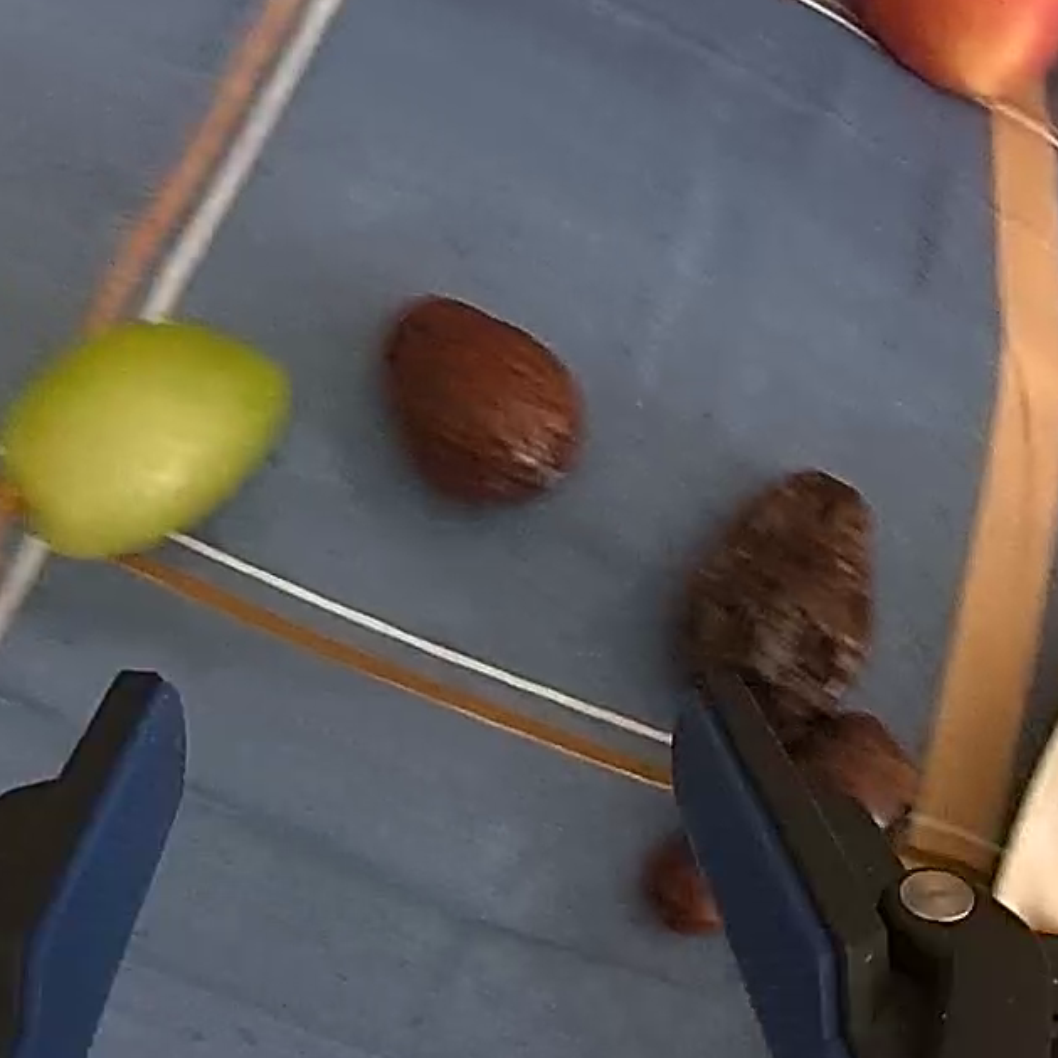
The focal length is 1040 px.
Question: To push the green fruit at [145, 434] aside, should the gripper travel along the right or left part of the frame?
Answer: Left

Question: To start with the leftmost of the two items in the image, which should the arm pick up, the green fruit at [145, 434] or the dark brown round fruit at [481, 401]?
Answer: The green fruit

